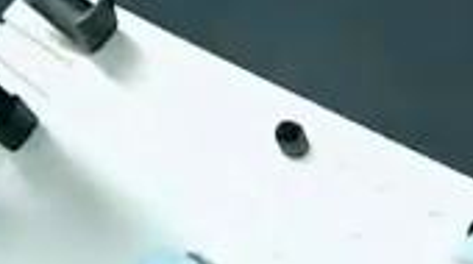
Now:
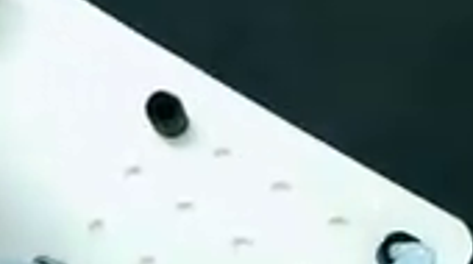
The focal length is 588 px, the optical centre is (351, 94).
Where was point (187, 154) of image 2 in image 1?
[310, 169]
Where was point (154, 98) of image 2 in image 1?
[281, 127]
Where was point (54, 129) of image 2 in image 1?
[197, 156]
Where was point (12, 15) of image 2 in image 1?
[155, 70]
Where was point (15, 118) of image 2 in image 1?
[164, 150]
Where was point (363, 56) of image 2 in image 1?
[449, 84]
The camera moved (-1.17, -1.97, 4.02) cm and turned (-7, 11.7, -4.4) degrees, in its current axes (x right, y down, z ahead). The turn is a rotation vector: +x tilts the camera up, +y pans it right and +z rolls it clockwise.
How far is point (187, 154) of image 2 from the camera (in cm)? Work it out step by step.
Match in image 1: (310, 169)
Lens distortion: too large to triangulate
Depth ≈ 17.3 cm
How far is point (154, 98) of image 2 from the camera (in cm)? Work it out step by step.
Match in image 1: (281, 127)
Lens distortion: too large to triangulate
Depth ≈ 16.7 cm
